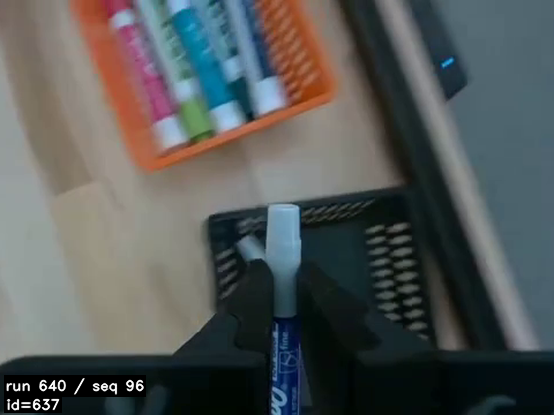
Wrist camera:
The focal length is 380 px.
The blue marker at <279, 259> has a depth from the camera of 10.0 cm.
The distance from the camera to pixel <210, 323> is 6.8 cm.
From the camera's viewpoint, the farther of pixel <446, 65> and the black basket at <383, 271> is pixel <446, 65>.
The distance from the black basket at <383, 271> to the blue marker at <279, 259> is 15.4 cm.
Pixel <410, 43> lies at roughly 25.7 cm from the camera.
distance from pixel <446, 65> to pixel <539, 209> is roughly 79.7 cm
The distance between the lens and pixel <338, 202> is 20.0 cm.
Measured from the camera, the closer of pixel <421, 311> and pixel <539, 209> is pixel <421, 311>.
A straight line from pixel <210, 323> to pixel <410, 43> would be 25.1 cm long.
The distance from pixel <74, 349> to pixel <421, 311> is 21.0 cm.
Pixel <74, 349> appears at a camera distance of 22.5 cm.
